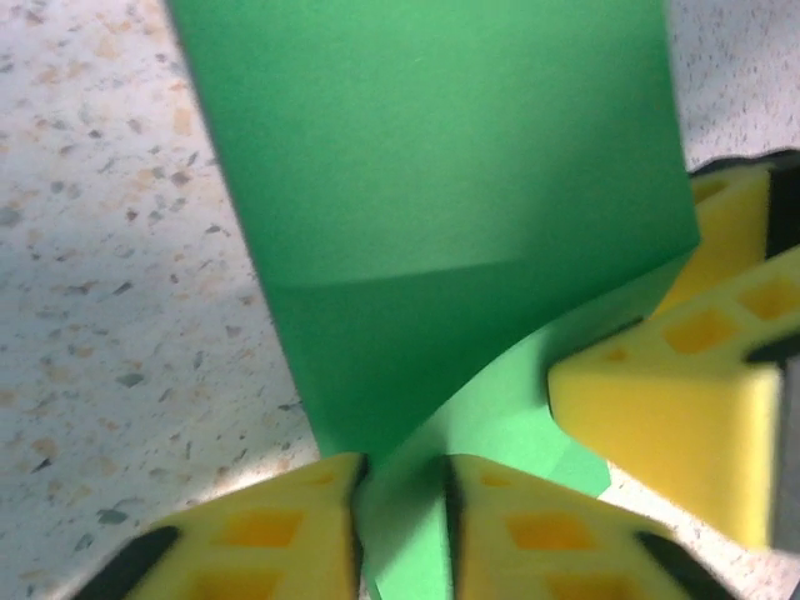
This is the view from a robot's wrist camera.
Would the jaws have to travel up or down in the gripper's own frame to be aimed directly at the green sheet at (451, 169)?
up
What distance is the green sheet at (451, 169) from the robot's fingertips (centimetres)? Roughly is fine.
approx. 6 cm
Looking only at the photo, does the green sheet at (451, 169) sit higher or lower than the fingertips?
higher
